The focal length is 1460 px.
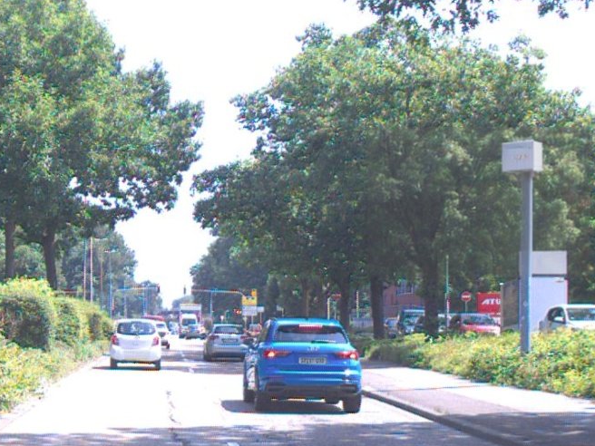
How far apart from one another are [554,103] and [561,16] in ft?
76.9

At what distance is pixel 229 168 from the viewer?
63.1m

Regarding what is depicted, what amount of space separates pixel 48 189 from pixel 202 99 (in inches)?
785

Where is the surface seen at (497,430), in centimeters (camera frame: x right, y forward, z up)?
(267, 2007, -267)

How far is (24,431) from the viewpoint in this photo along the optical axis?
19813 mm

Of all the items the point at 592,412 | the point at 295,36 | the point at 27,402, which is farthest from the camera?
the point at 295,36

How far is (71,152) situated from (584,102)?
16.1 meters

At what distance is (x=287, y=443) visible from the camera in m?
18.9

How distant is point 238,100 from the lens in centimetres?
6330

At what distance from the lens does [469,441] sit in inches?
764

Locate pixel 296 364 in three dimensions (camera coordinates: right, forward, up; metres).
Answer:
(-0.02, 24.49, -2.25)

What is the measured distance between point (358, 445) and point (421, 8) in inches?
215

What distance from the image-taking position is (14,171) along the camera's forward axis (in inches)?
1769

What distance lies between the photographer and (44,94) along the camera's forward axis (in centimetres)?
4874

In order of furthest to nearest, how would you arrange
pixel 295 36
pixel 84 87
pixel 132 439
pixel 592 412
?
pixel 295 36
pixel 84 87
pixel 592 412
pixel 132 439

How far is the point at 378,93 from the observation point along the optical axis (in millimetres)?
45951

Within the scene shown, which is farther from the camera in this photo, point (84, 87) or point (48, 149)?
point (84, 87)

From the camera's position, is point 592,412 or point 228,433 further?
point 592,412

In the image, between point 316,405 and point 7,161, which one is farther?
point 7,161

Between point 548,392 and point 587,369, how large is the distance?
2419 millimetres

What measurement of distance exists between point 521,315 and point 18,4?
19.6 metres

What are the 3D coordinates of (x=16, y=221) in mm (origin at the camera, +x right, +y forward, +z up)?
(-9747, 50449, 76)

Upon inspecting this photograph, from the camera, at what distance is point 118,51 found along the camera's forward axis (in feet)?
189
